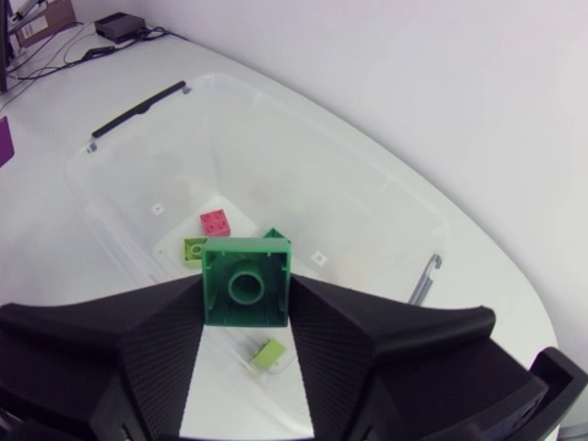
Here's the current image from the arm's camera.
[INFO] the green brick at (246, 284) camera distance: 9.9 cm
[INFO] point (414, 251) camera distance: 22.9 cm
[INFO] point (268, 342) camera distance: 26.5 cm
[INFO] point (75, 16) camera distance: 109.4 cm
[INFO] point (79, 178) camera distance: 17.2 cm
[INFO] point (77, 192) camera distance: 16.2 cm
